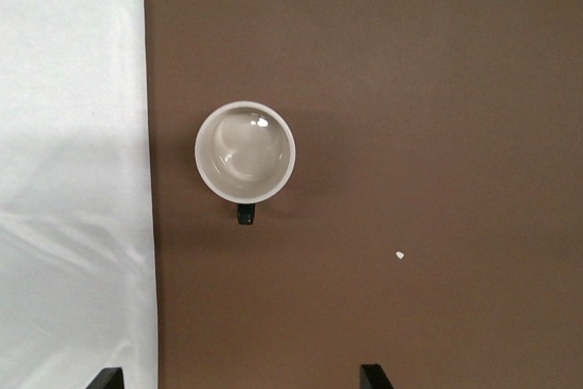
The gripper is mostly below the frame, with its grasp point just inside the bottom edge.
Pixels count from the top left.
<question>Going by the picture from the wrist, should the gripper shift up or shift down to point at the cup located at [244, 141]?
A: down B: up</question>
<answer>B</answer>
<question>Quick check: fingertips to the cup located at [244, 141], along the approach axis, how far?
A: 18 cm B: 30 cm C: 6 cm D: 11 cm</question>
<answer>B</answer>
